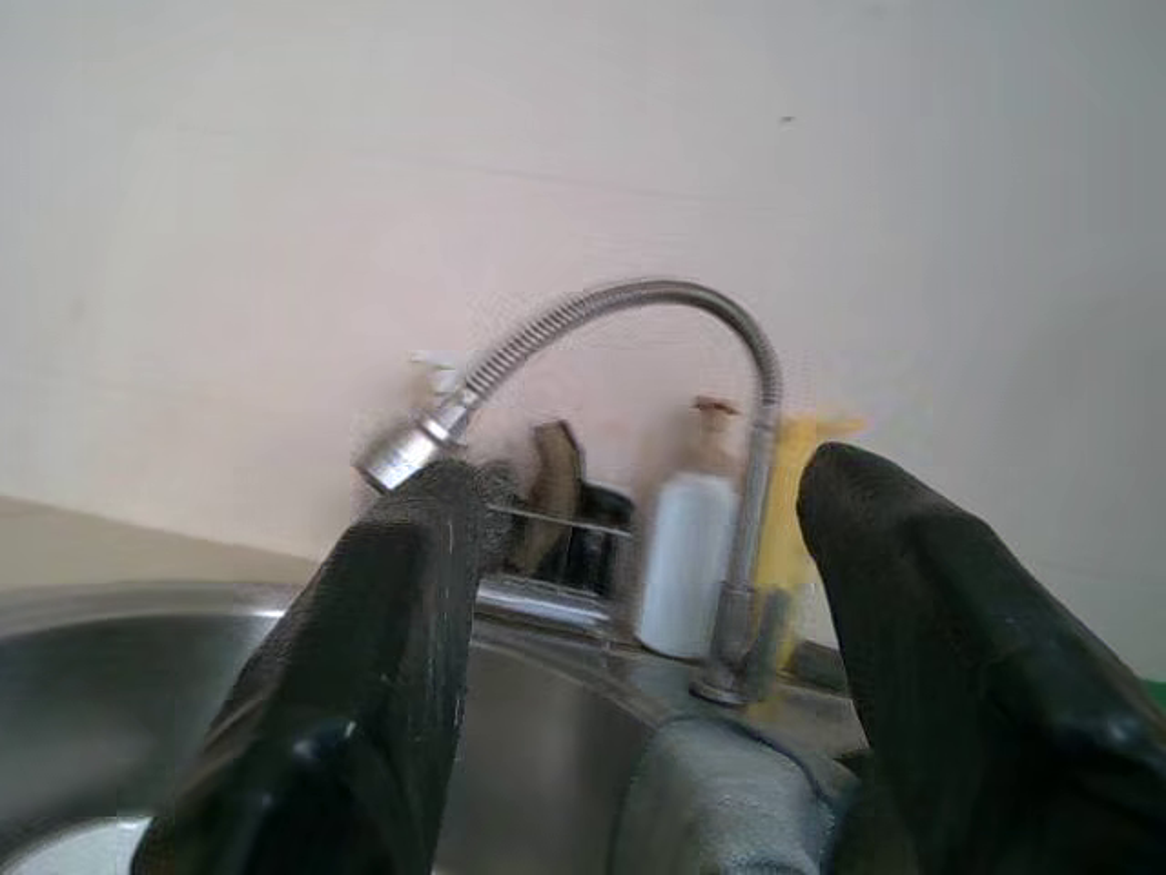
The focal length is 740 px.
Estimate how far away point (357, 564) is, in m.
0.067
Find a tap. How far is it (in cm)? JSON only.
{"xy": [430, 432], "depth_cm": 36.2}
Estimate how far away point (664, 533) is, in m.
0.539
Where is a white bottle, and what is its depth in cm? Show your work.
Pixel: (685, 566)
Edge pixels: (667, 655), (719, 402)
Apparent size = √((719 − 667)² + (655 − 402)²) = 258 px
Actual size ≈ 18.9 cm
Depth = focal length × actual size ÷ apparent size = 740 × 18.9 ÷ 258 = 54.2 cm
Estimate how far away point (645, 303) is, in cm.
42.8
